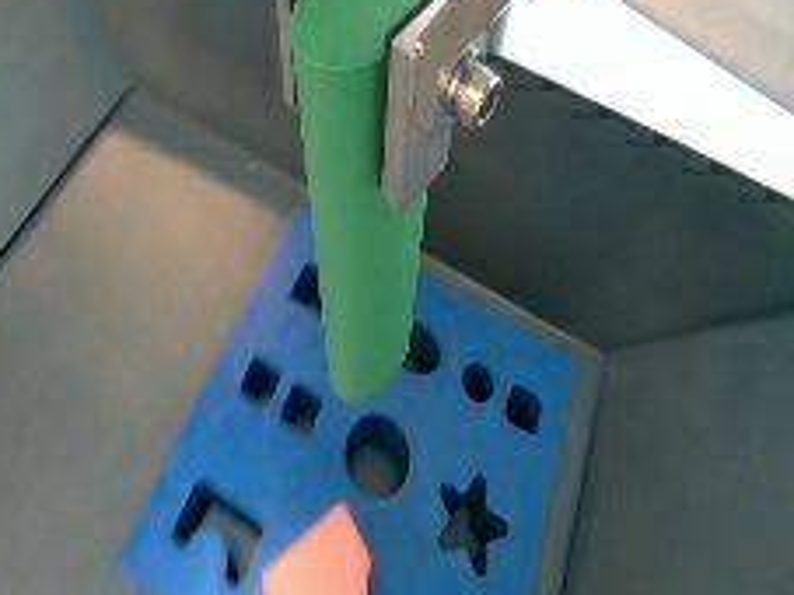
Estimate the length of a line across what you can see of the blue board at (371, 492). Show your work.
Real size ~ 23.0 cm
Edges: (195, 404), (533, 573)
Apparent size = sqrt((533 - 195)**2 + (573 - 404)**2) = 378 px
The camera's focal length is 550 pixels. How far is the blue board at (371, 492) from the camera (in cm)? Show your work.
Depth = focal length * real size / apparent size = 550 * 23.0 / 378 = 33.5 cm
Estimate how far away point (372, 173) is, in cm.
14.3
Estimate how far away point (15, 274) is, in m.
0.467
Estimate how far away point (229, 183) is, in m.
0.512
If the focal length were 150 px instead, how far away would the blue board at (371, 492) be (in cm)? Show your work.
Depth = focal length * real size / apparent size = 150 * 23.0 / 378 = 9.1 cm
